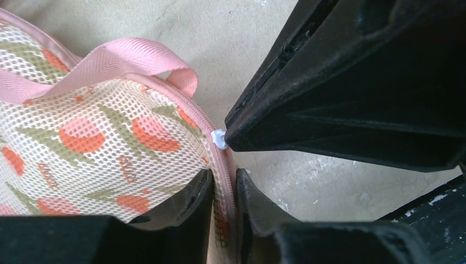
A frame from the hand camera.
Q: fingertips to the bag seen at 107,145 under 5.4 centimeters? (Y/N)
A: N
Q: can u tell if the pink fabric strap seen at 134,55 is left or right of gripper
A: left
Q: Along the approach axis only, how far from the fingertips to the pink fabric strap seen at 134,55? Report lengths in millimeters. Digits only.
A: 29
